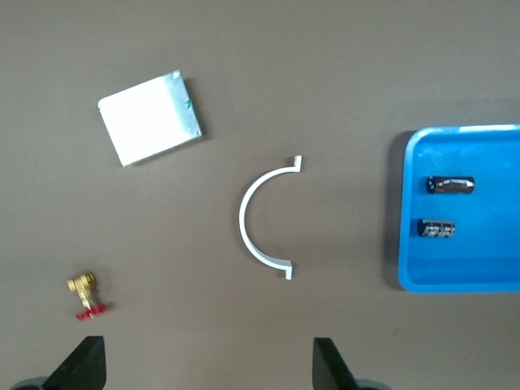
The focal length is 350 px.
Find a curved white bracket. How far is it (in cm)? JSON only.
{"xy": [279, 264], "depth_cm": 57.9}
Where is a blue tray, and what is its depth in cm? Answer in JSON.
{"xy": [476, 260], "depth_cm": 59.3}
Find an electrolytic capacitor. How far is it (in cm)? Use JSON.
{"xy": [427, 227], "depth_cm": 55.6}
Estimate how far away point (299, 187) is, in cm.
57.7
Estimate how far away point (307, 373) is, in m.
0.636
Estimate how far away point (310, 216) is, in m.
0.585
